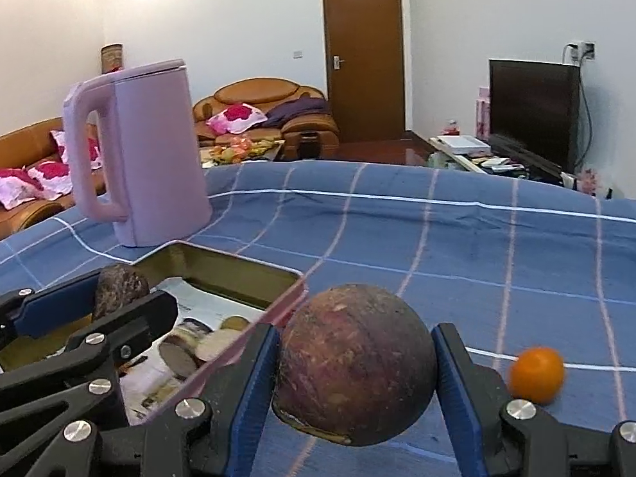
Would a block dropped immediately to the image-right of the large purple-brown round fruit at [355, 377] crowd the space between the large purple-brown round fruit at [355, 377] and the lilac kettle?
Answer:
No
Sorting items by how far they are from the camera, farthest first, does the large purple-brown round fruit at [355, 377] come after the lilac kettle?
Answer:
Yes
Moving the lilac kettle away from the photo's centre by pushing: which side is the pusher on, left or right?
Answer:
Right
